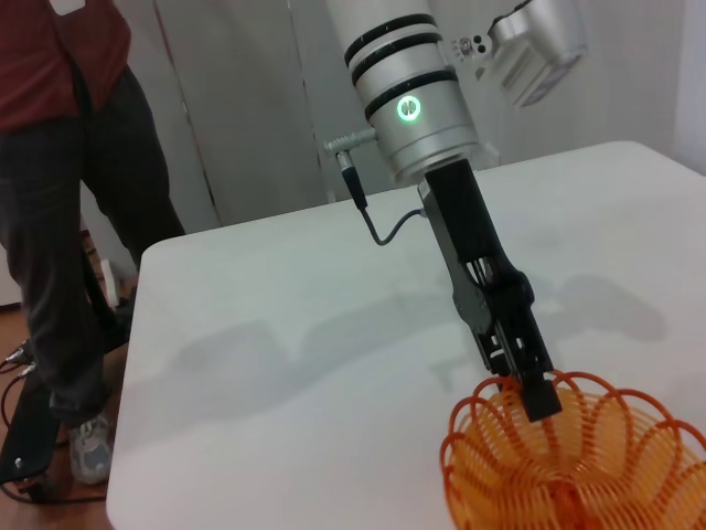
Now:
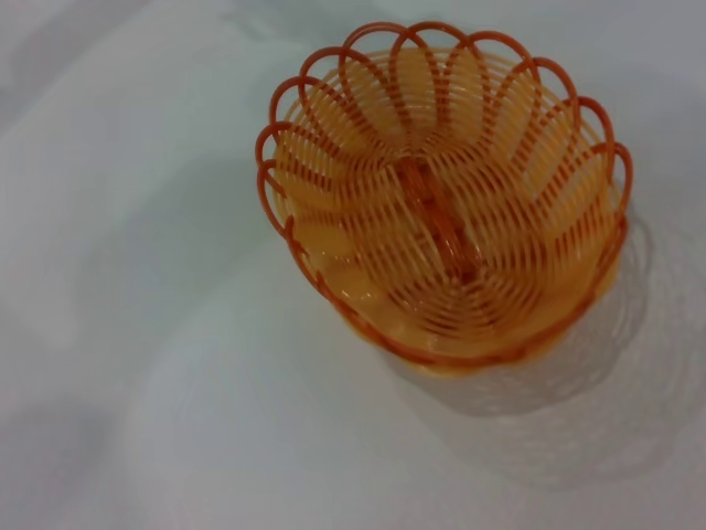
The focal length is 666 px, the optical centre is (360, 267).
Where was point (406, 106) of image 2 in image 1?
[555, 433]
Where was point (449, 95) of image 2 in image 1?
[595, 432]
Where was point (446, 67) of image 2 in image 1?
[594, 410]
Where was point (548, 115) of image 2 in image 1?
[688, 470]
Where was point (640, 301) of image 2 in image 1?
out of view
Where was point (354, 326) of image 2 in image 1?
out of view
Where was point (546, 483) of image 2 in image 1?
out of view
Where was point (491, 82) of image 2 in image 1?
[634, 430]
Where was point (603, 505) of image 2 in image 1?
out of view
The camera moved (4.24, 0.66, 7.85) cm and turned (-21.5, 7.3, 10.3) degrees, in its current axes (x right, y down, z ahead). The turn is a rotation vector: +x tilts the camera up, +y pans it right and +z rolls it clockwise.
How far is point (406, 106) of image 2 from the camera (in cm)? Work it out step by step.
Match in image 1: (555, 433)
Lens distortion: small
Without the rotation = (555, 433) rotated by (21.5, -7.3, -10.3) degrees = (466, 151)
Parallax in x = 466 - 406 = 60 px
Pixels from centre = 466 - 360 = 106 px
Depth = (focal length × move right - pixels from centre × move ahead) / parallax = (666 × 4.24 - 106 × 7.85) / 60 = (2823.84 - 832.1) / 60 = 1991.74 / 60 = 33.2 cm
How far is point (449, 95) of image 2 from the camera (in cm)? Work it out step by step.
Match in image 1: (595, 432)
Lens distortion: small
Without the rotation = (595, 432) rotated by (21.5, -7.3, -10.3) degrees = (503, 143)
Parallax in x = 503 - 449 = 54 px
Pixels from centre = 503 - 360 = 143 px
Depth = (focal length × move right - pixels from centre × move ahead) / parallax = (666 × 4.24 - 143 × 7.85) / 54 = (2823.84 - 1122.55) / 54 = 1701.29 / 54 = 31.5 cm
